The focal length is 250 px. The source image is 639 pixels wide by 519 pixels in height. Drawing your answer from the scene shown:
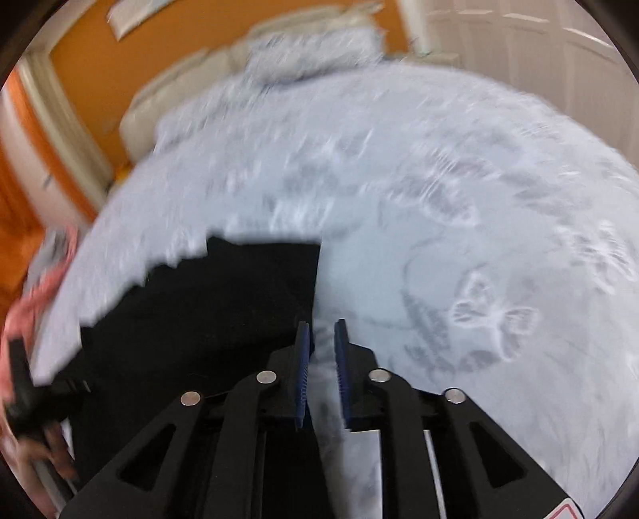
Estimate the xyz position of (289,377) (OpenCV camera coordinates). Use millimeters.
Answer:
(-11, 38, 80)

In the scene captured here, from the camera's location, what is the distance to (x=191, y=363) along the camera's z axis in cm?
17.4

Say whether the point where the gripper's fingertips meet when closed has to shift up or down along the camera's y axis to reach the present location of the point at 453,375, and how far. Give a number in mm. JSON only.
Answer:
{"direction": "down", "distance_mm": 32}

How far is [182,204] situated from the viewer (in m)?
0.424

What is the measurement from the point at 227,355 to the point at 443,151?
343 millimetres

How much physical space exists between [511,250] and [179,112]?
149.7cm

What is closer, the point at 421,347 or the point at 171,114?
the point at 421,347

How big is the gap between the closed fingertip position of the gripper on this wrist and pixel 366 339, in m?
0.049

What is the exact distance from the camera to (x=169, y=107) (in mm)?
1059

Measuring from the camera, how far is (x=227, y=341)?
0.175 m

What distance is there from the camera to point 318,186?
301 mm

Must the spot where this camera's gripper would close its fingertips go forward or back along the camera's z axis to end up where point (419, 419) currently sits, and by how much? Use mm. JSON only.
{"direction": "back", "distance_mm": 73}

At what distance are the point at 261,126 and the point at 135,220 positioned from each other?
0.425 metres

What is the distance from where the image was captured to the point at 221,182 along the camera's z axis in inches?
16.51

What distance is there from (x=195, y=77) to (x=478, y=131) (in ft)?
4.938

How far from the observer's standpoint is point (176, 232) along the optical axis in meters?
0.357

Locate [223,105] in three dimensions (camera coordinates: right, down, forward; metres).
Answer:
(-0.466, -0.783, 0.939)

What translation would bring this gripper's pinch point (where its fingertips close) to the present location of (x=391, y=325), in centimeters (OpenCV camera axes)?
(4.9, 0.4, 3.6)

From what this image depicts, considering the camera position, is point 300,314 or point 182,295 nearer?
point 300,314

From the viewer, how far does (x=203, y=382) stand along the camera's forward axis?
0.546 ft

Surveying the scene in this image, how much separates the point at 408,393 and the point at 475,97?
64.3 cm

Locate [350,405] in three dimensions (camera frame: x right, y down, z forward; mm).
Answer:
(9, 44, 69)

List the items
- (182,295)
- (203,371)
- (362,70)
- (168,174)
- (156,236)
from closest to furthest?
(203,371) → (182,295) → (156,236) → (168,174) → (362,70)

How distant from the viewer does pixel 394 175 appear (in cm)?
27.1

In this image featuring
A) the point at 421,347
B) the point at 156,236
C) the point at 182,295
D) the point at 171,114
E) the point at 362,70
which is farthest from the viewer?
the point at 171,114

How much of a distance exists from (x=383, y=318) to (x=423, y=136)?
11.83 inches

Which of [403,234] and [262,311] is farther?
[403,234]
